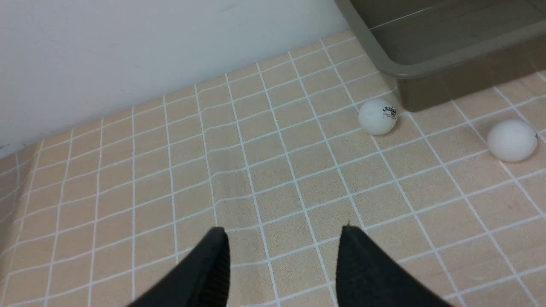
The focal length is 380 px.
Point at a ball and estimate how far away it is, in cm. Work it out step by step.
Pixel: (512, 137)
Edge pixels: (512, 120), (512, 161)
Size in the image = 161 - 120 = 41 px
True size: about 3.8 cm
Depth = focal length * true size / size in the image = 380 * 3.8 / 41 = 35.2 cm
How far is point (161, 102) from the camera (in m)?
0.548
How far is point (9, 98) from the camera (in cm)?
52.4
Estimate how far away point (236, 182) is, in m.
0.429
